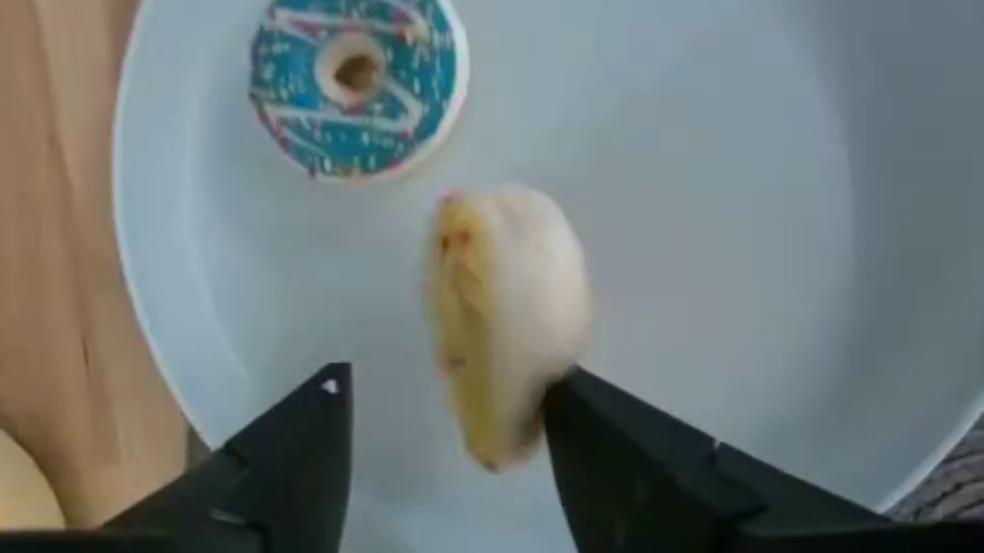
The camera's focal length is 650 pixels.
- forward gap from fingertips along the tool axis to the blue-frosted donut seen at 354,64: 4.8 cm
- claw tip to the small pale yellow donut seen at 506,341 distance: 1.4 cm
- left or right from the jaws to the blue-frosted donut seen at 354,64: left
